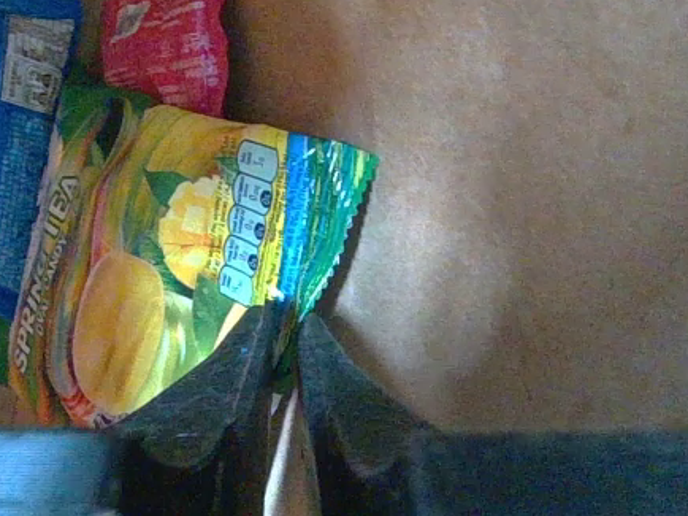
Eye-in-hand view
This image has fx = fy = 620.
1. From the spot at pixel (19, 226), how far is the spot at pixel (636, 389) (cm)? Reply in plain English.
The spot at pixel (19, 226) and the spot at pixel (636, 389) sit about 20.4 cm from each other.
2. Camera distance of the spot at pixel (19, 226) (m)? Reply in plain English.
The camera is separated from the spot at pixel (19, 226) by 0.220 m.
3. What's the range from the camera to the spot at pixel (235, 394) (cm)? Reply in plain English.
The spot at pixel (235, 394) is at a depth of 9.3 cm.
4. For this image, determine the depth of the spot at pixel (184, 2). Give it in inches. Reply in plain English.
The spot at pixel (184, 2) is at a depth of 6.8 in.
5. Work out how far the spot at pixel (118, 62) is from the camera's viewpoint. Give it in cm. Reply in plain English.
In camera coordinates, the spot at pixel (118, 62) has a depth of 19.1 cm.
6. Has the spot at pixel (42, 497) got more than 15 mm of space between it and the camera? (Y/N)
Y.
